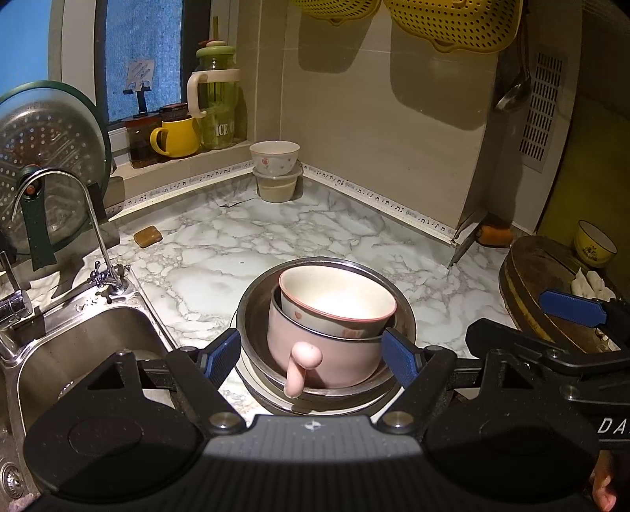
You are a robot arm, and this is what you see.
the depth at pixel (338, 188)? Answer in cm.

approx. 64.7 cm

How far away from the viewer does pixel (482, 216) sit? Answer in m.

approx. 0.608 m

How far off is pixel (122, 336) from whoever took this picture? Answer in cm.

approx. 45.2 cm

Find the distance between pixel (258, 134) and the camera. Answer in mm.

approx. 684 mm

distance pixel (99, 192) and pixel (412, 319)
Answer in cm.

approx. 54.5 cm

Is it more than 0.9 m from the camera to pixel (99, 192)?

no

